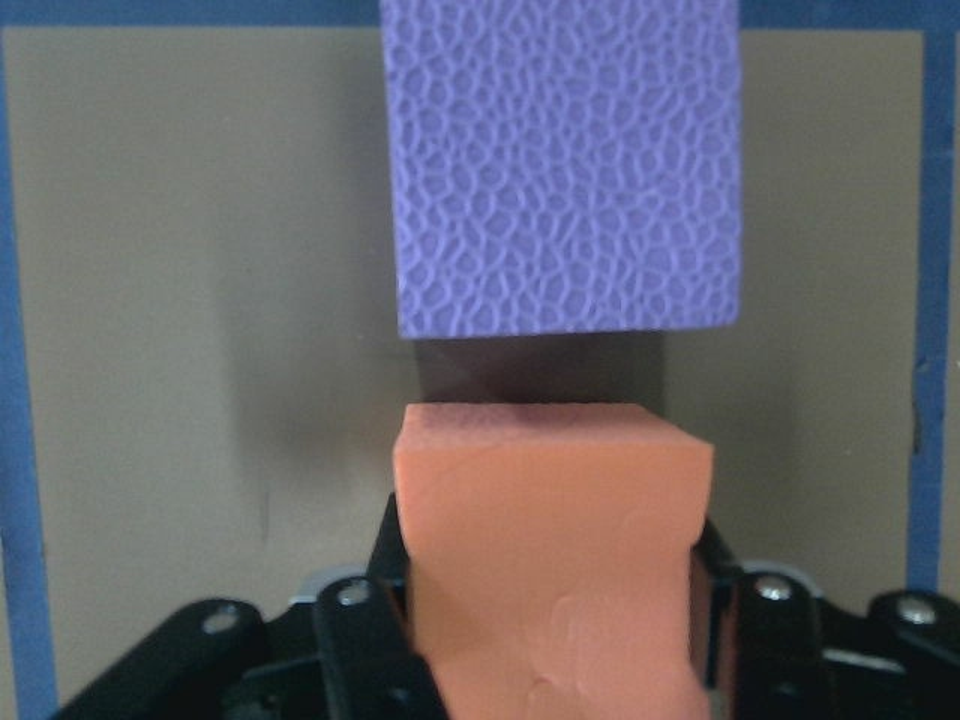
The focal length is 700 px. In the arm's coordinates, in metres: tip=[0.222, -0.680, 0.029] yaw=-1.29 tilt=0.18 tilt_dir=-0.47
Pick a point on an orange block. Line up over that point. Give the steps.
Orange block: at (546, 555)
Going straight down, the gripper lands at: (542, 527)
Offset right in the image ≈ -0.005 m
Offset up in the image ≈ 0.005 m, after correcting for the viewing angle (in raw pixels, the point is below the landing spot)
Image right, in the arm's axes = (cos(yaw), sin(yaw)) = (cos(-1.29), sin(-1.29)) = (0.277, -0.961)
Image up, in the arm's axes = (-sin(yaw), cos(yaw)) = (0.961, 0.277)
Move = offset right · image right + offset up · image up = -0.005 · (0.277, -0.961) + 0.005 · (0.961, 0.277) = (0.003, 0.006) m
Target = tip + move = (0.222, -0.680) + (0.003, 0.006) = (0.225, -0.674) m
Distance to move = √(0.003² + 0.006²) = 0.007 m
Lined up already (within 0.02 m)? 0.007 < 0.02, so yes
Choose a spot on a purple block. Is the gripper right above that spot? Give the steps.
Purple block: at (567, 167)
Going straight down, the gripper lands at: (542, 527)
Offset right in the image ≈ -0.002 m
Offset up in the image ≈ 0.072 m
Image right, in the arm's axes = (cos(yaw), sin(yaw)) = (cos(-1.29), sin(-1.29)) = (0.277, -0.961)
Image up, in the arm's axes = (-sin(yaw), cos(yaw)) = (0.961, 0.277)
Move = offset right · image right + offset up · image up = -0.002 · (0.277, -0.961) + 0.072 · (0.961, 0.277) = (0.069, 0.022) m
Target = tip + move = (0.222, -0.680) + (0.069, 0.022) = (0.291, -0.658) m
Distance to move = √(0.069² + 0.022²) = 0.072 m
Lined up (within 0.02 m)? 0.072 ≥ 0.02, so no
